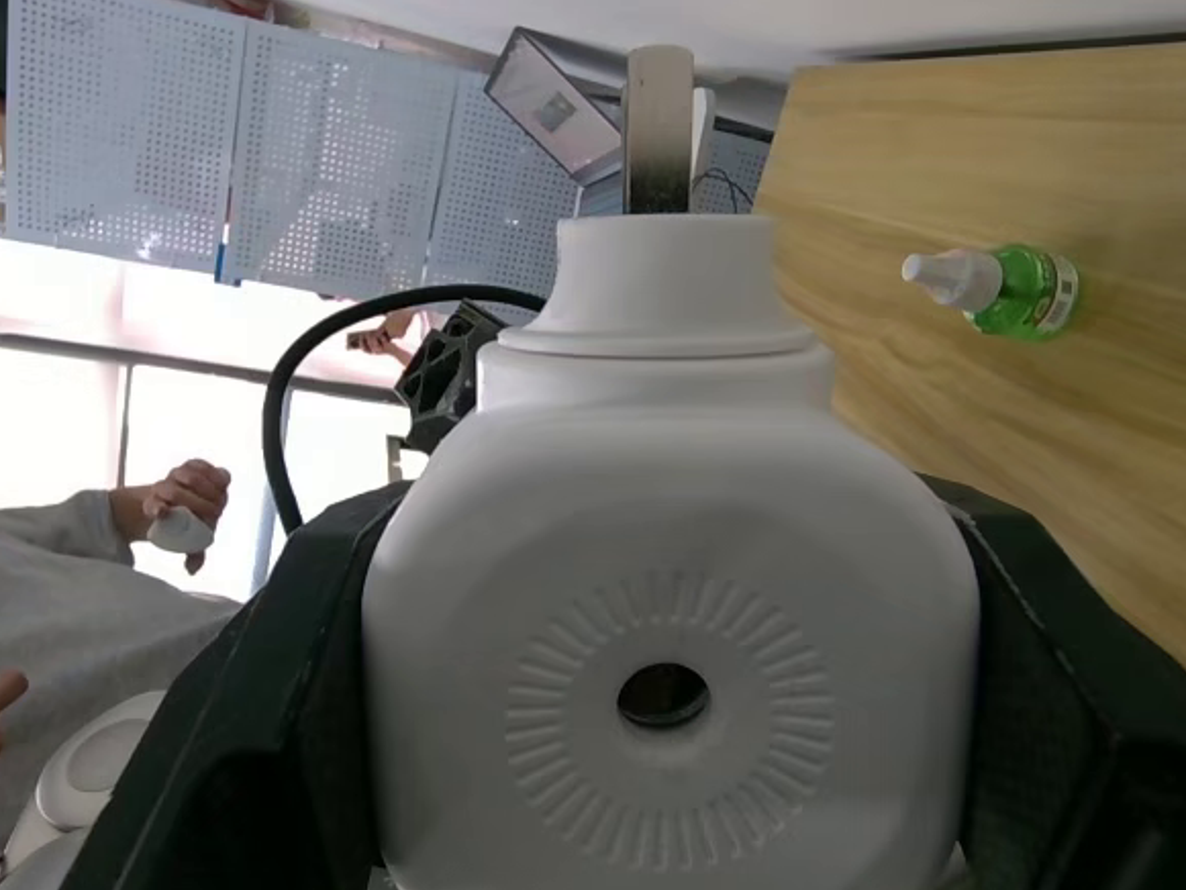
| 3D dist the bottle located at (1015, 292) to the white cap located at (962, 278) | 28 mm. |
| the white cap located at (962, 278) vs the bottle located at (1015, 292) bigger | The bottle. |
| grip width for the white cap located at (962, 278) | 25 mm. |
